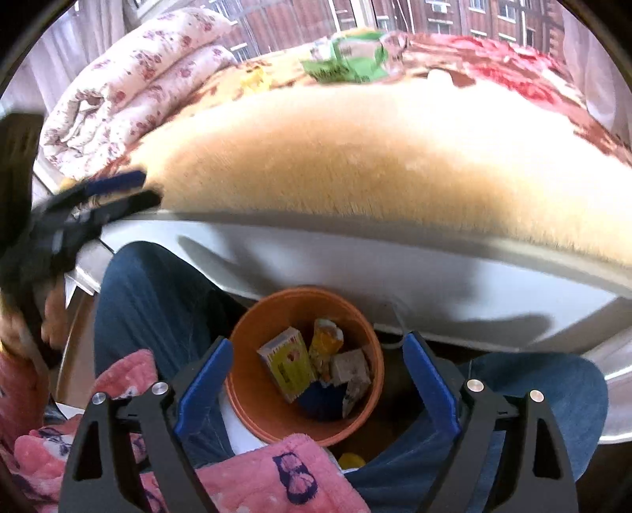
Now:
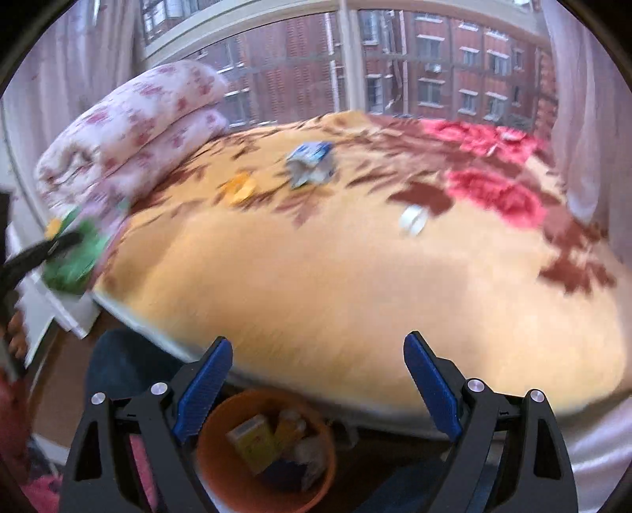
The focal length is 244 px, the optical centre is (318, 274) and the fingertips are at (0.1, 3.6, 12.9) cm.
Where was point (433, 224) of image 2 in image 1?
[459, 91]
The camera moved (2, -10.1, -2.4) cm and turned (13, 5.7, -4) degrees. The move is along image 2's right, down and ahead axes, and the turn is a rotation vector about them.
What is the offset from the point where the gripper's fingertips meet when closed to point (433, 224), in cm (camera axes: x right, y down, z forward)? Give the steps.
Same point in image 1: (459, 91)
Lens distortion: too large to triangulate
Depth ≈ 28.5 cm
Right of the camera ≈ 14.9 cm
Down from the camera ≈ -6.4 cm
Offset = (right, down, depth) − fingertips = (14.9, -6.4, 28.5) − (0.1, 3.6, 12.9) = (14.8, -10.0, 15.6) cm
Between the fingers? no
